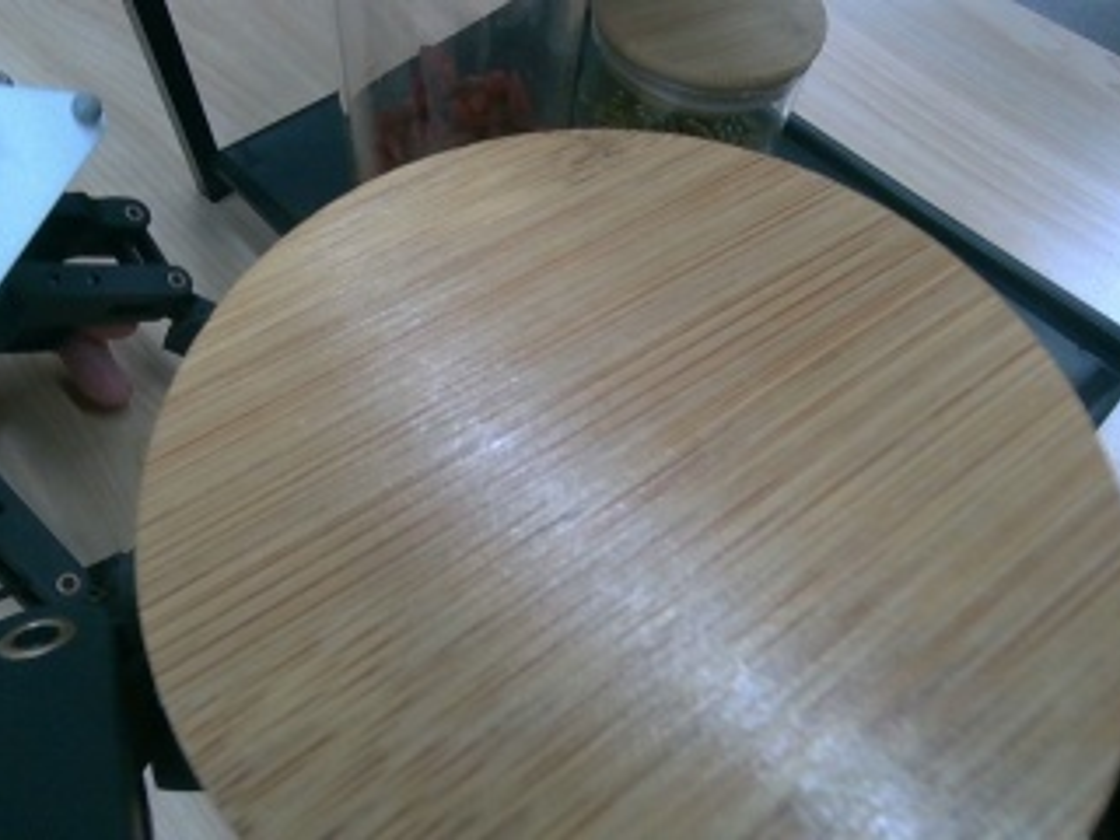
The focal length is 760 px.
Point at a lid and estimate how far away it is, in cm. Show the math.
Pixel: (631, 488)
Endpoints: (145, 484), (1114, 484)
Span in the image = 1114 - 145 = 969 px
Real span ~ 8.5 cm
Depth = focal length * real span / span in the image = 760 * 8.5 / 969 = 6.7 cm
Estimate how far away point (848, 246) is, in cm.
7.9
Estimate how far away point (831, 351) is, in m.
0.07
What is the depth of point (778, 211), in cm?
8.1
